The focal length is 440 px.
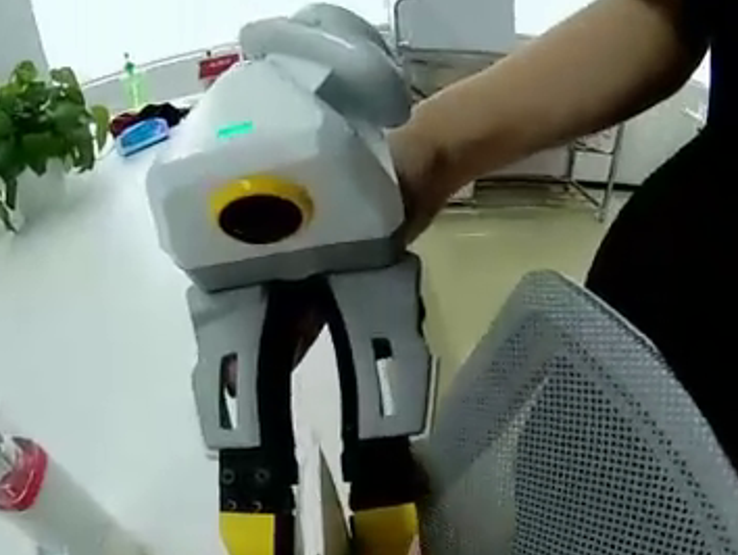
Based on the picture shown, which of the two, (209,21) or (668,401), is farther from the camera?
(209,21)

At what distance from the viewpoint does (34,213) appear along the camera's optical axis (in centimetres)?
71.2

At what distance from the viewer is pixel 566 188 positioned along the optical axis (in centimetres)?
256.8

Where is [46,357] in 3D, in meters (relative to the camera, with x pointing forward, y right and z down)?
(0.385, -0.353, 0.075)

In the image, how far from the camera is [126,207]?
68.8cm

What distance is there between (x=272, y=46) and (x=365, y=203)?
6.0 centimetres

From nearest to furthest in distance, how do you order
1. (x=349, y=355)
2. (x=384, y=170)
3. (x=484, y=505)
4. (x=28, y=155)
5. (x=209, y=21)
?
1. (x=384, y=170)
2. (x=349, y=355)
3. (x=484, y=505)
4. (x=28, y=155)
5. (x=209, y=21)

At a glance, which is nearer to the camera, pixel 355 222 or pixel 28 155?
pixel 355 222

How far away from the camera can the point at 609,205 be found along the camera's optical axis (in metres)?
2.44

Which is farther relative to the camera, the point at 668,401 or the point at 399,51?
the point at 399,51

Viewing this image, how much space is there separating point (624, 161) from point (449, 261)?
162.8 cm

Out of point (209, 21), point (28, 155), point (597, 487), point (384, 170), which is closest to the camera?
point (384, 170)

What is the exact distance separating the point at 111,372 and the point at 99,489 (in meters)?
0.13

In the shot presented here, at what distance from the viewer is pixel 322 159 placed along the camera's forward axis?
0.11 metres

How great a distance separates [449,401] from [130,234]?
0.55m

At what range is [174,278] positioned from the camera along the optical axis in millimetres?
491

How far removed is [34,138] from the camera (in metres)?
0.61

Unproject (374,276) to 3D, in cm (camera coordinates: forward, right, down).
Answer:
(15.8, 0.2, 0.0)

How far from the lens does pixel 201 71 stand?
1.17 metres

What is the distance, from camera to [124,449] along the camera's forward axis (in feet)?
0.97

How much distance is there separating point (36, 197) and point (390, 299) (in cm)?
87.8

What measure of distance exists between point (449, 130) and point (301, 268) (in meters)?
0.13

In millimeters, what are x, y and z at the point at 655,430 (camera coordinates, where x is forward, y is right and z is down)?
(161, 134, 60)
